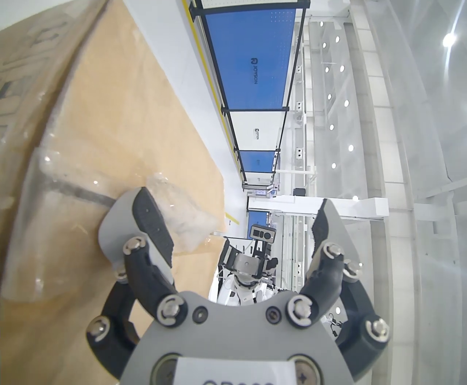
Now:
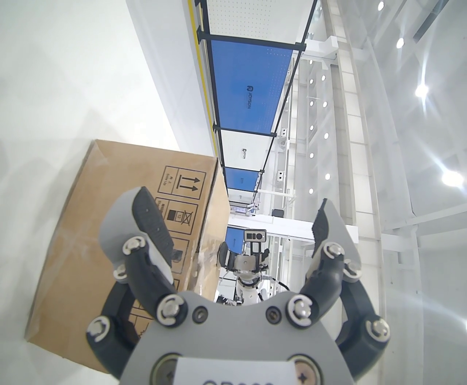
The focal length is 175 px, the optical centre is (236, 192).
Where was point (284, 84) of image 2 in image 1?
[290, 51]
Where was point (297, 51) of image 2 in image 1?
[300, 11]
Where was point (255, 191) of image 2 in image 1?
[273, 171]
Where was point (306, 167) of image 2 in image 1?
[327, 140]
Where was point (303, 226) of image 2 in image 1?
hidden
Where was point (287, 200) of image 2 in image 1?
[308, 177]
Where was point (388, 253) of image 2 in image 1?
[422, 223]
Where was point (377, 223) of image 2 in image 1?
[409, 193]
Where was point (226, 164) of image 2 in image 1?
[240, 148]
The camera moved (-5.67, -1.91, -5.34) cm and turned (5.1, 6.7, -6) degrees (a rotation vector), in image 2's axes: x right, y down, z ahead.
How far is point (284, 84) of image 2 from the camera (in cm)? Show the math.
In image 1: (290, 51)
Lens distortion: too large to triangulate
Depth ≈ 223.4 cm
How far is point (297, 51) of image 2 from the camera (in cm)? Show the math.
In image 1: (300, 11)
Lens distortion: too large to triangulate
Depth ≈ 185.5 cm
